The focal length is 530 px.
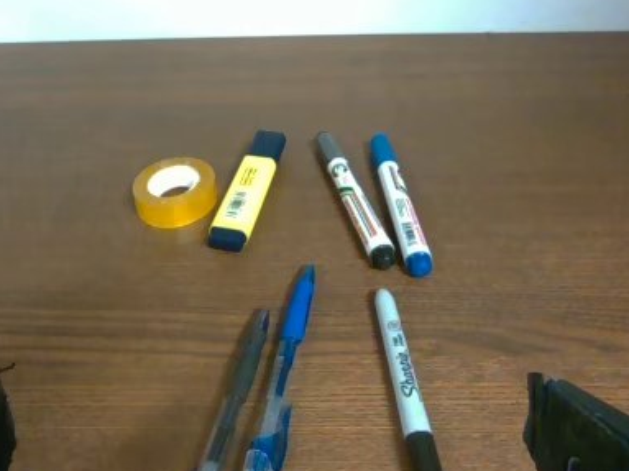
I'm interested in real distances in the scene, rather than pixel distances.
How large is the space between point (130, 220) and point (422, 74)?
0.325 meters

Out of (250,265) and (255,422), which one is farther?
(250,265)

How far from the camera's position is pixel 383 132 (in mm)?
443

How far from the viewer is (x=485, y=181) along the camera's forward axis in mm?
400

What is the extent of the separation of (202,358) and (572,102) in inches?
15.94

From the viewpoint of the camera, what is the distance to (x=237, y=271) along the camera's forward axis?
1.056 ft

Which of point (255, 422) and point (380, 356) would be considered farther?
point (380, 356)

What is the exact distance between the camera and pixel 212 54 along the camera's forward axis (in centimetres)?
54.9

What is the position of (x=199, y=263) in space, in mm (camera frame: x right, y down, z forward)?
(-71, 17, 325)

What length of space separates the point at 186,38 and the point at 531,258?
0.436 metres

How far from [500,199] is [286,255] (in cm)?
16.0

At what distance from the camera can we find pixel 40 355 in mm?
272

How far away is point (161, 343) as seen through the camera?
0.923 feet

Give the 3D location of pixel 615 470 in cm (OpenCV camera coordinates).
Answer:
(4.1, 3.2, 7.7)

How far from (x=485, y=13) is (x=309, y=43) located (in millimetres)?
199

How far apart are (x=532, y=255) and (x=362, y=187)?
12.0cm

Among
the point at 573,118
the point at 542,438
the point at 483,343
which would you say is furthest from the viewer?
the point at 573,118

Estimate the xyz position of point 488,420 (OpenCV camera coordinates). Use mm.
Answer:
(81, 87, 260)

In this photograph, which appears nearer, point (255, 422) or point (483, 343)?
point (255, 422)

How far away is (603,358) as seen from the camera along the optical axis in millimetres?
289

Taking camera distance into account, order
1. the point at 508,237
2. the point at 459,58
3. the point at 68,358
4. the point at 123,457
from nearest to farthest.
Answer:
1. the point at 123,457
2. the point at 68,358
3. the point at 508,237
4. the point at 459,58

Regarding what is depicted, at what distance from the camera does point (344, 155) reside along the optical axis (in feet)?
1.369

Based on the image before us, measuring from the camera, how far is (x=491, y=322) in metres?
0.303
